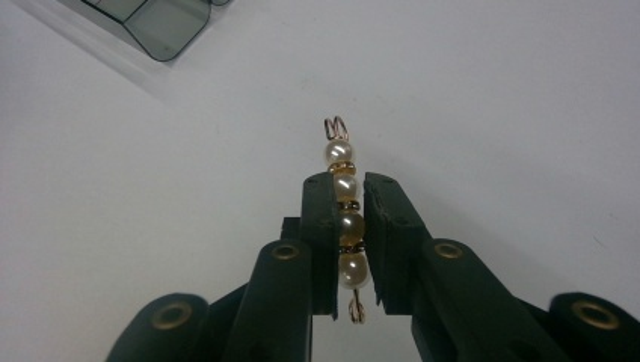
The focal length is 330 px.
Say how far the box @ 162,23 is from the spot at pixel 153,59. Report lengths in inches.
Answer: 1.1 inches
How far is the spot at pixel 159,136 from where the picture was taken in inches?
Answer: 8.6 inches
